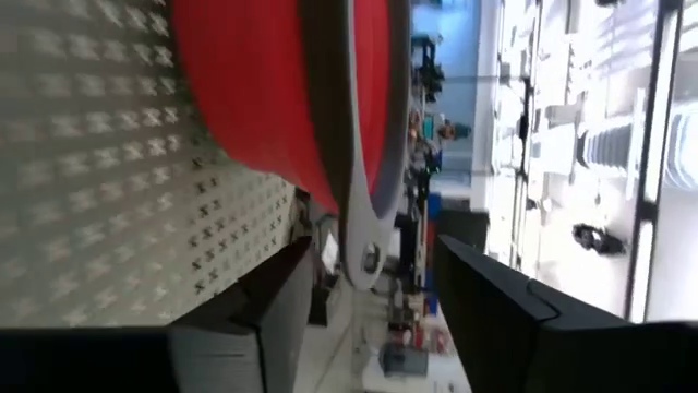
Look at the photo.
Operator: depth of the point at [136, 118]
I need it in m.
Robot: About 0.127 m from the camera.
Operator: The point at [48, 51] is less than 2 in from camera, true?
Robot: nope
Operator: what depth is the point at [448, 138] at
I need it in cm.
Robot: 395.4 cm.
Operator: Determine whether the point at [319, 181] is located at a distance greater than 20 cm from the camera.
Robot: nope
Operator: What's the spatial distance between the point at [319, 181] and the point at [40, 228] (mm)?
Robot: Approximately 85 mm.
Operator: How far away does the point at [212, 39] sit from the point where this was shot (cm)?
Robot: I'd estimate 14.0 cm.
